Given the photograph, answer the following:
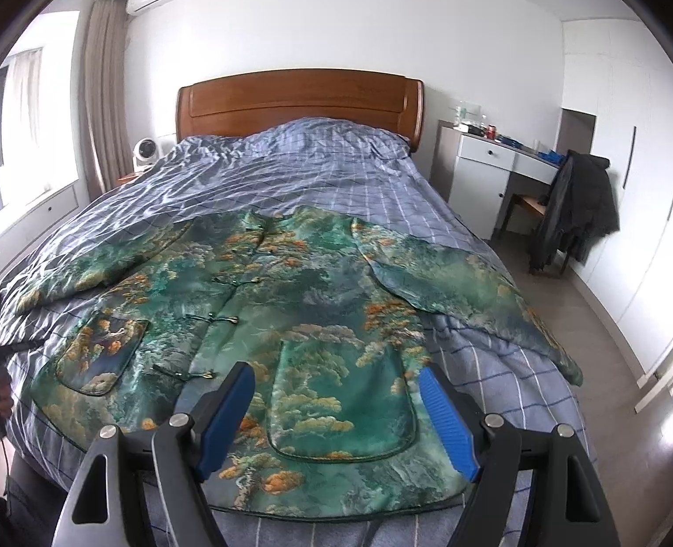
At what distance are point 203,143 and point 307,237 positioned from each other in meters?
1.46

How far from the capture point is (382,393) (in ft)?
0.82

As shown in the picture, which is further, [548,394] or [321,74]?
[321,74]

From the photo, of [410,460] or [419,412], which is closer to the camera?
[410,460]

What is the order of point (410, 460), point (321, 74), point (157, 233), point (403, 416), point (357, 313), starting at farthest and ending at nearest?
point (321, 74)
point (157, 233)
point (357, 313)
point (403, 416)
point (410, 460)

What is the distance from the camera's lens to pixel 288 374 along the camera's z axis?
0.26 meters

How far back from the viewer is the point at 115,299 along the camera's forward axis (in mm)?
346

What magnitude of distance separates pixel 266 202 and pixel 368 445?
699 millimetres

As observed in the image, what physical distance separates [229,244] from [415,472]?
50.8 cm

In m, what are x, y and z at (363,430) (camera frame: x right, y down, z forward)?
(0.025, 0.142, 0.215)

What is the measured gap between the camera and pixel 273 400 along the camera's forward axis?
0.24 meters

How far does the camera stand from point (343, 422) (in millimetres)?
222

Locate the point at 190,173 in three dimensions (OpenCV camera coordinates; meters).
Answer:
(-0.710, -0.502, 1.118)

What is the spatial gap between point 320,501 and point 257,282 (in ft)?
1.07

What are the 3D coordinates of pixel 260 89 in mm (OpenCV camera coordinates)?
(-532, -1324, 1543)

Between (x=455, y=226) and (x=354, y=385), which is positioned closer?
(x=354, y=385)

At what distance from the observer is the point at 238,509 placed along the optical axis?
0.470ft

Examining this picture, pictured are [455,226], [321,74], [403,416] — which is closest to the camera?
[403,416]

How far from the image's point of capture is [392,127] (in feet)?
5.50

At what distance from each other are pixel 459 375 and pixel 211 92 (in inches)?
87.69

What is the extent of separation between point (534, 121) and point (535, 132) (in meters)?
0.11

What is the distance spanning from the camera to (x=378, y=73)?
149.1cm

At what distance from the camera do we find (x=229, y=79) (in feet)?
4.89
